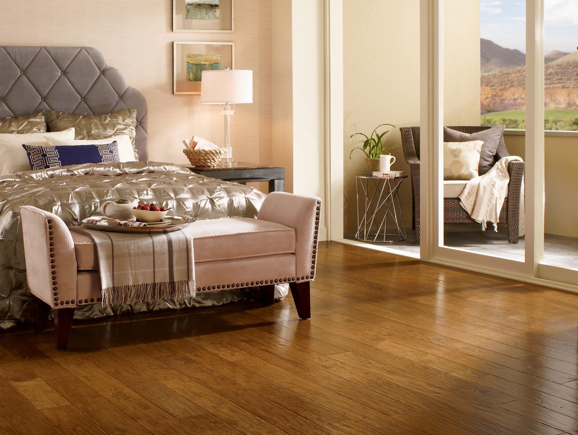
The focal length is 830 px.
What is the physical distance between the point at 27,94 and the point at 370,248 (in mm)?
2724

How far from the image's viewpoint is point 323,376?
10.4 ft

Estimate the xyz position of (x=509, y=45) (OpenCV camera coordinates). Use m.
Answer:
(1.33, -1.04, 5.14)

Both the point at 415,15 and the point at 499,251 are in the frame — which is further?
the point at 415,15

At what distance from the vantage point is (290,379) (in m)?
3.12

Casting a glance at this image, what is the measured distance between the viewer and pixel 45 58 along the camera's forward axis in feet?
18.6

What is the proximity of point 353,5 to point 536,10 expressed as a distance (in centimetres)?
218

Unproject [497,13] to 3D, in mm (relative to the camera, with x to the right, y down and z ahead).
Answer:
(1277, -1254, 5206)

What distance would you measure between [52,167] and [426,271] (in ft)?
7.97

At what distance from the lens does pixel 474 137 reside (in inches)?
214

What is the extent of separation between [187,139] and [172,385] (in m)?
3.53

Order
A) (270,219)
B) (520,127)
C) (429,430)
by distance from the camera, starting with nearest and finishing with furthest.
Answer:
1. (429,430)
2. (270,219)
3. (520,127)

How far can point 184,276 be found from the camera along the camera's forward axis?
373cm

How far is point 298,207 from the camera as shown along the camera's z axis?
4.08m

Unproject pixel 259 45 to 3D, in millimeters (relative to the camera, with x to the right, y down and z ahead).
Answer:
(-234, -1361, 6601)

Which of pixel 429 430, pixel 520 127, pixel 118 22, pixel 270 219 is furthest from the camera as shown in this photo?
pixel 118 22

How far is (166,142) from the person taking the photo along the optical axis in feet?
20.6

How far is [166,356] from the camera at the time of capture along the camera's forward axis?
11.3 feet

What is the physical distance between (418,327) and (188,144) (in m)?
2.58

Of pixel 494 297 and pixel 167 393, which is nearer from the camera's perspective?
pixel 167 393

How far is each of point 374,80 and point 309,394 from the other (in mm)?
4328

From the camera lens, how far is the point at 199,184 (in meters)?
4.50

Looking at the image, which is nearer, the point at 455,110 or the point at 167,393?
the point at 167,393
